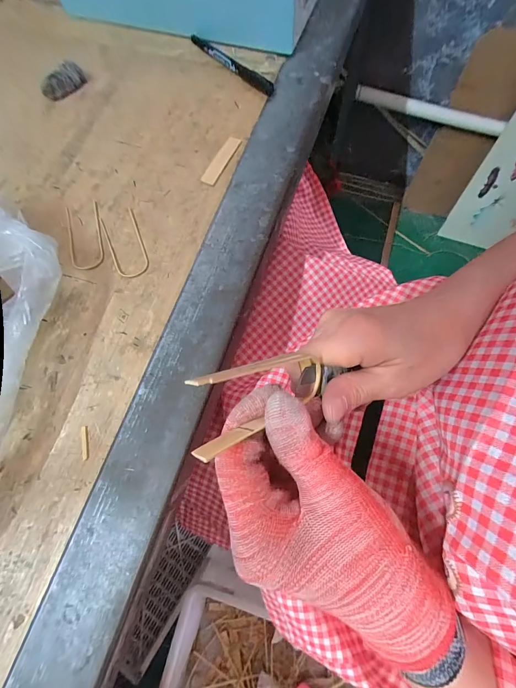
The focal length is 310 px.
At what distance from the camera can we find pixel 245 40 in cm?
48.3

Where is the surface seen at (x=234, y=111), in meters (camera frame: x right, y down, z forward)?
(-0.026, -0.252, 0.333)

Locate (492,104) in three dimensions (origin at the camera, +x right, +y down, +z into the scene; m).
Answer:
(0.610, -0.624, 0.801)

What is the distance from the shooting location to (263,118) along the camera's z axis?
329 mm

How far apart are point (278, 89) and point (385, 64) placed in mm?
699

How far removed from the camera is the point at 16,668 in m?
0.197

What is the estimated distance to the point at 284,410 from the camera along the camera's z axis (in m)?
0.141

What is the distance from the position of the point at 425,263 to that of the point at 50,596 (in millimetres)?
1179

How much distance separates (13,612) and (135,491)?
10.7 cm

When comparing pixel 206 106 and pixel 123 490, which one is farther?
pixel 206 106

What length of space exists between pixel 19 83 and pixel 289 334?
420 mm

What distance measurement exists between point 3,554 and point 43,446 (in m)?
0.074

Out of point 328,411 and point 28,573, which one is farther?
point 28,573

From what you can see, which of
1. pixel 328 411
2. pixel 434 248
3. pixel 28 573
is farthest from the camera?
pixel 434 248

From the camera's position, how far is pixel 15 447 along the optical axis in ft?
0.786

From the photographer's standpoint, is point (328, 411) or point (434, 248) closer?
point (328, 411)

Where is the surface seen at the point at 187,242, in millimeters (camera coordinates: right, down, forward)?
(-66, -95, 289)

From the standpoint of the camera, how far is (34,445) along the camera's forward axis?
0.241m

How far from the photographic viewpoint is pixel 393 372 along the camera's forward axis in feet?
0.562

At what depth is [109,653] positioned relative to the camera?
0.200 metres

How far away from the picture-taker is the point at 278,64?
1.156ft

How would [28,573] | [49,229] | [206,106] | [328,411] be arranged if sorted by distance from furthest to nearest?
[206,106] → [49,229] → [28,573] → [328,411]

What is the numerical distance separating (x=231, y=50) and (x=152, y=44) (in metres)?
0.095
